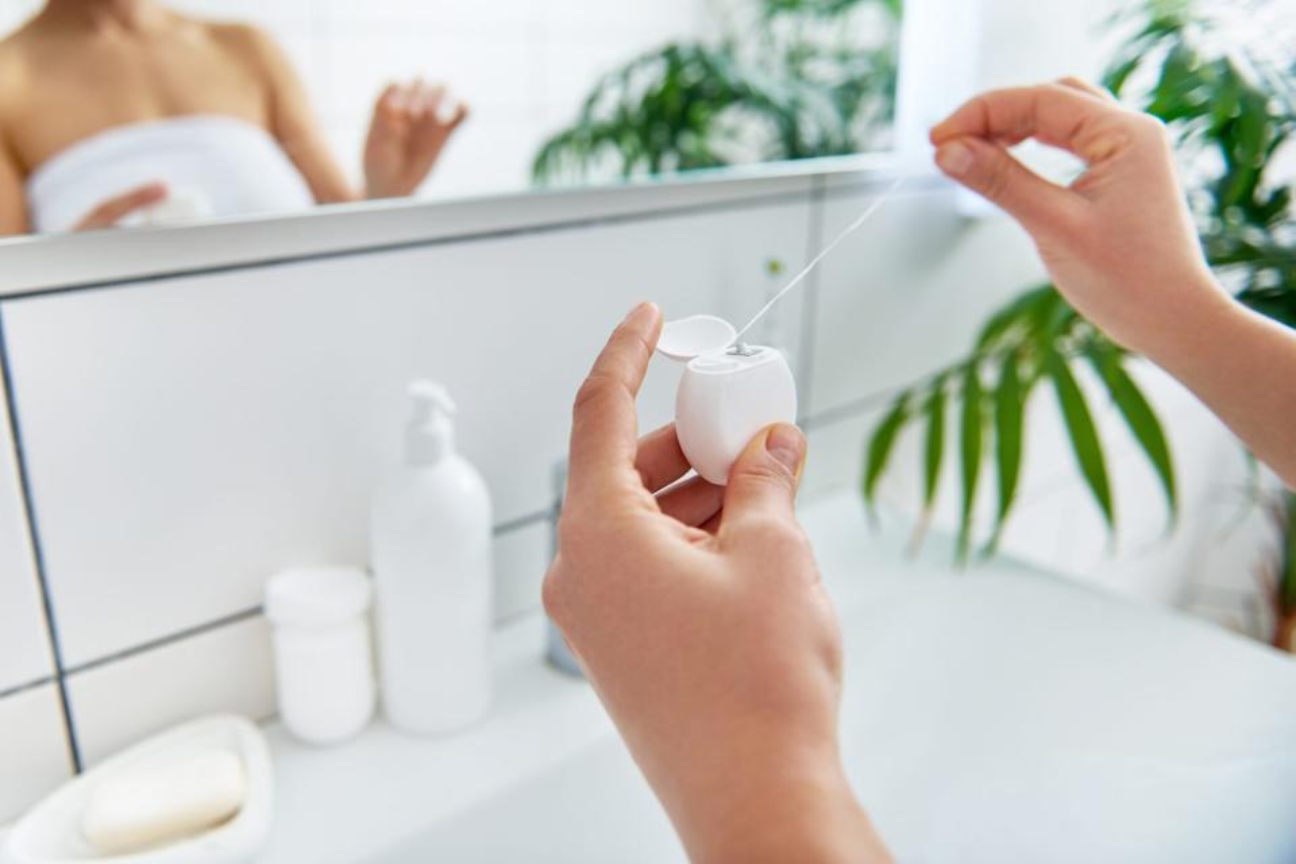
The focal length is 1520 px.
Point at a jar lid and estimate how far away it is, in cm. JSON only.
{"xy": [317, 596], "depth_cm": 77.6}
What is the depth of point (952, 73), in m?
1.038
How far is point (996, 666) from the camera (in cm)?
94.0
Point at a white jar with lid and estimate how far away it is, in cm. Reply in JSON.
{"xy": [323, 651], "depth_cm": 77.8}
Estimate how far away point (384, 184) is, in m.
0.778
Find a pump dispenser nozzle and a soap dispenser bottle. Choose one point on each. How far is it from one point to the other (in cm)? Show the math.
Pump dispenser nozzle: at (429, 424), depth ≈ 76.5 cm
Soap dispenser bottle: at (432, 575), depth ≈ 78.1 cm
Gap across the image ≈ 7.8 cm
Depth gap = 78.1 - 76.5 = 1.6 cm
Total distance = √(gap across the image² + depth gap²) = √(7.8² + 1.6²) = 8.0 cm
